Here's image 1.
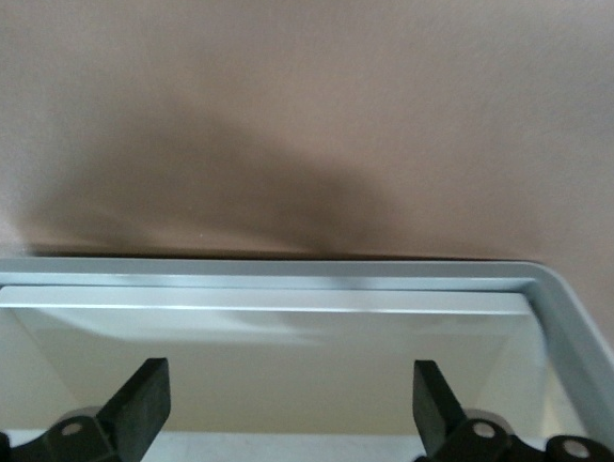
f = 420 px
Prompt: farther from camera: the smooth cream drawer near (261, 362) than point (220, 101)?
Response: Yep

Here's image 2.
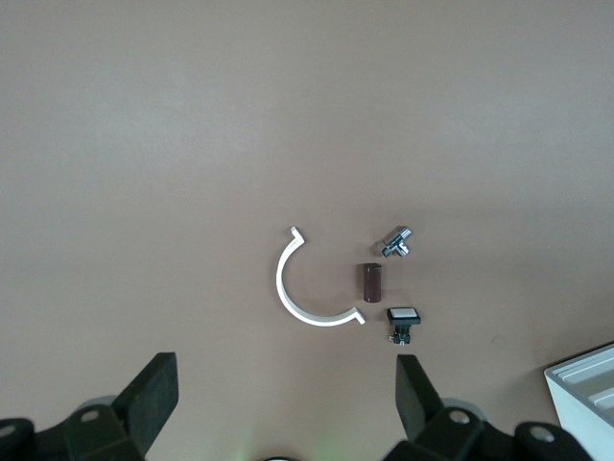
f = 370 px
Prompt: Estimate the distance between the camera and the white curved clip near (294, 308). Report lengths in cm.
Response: Depth: 62.8 cm.

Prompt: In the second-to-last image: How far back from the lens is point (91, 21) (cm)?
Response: About 14.0 cm from the camera.

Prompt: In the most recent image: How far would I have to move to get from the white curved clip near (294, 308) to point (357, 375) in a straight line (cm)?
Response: Approximately 17.6 cm.

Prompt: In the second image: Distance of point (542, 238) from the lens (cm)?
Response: Roughly 63.0 cm.

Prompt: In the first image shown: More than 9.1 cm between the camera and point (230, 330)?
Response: Yep

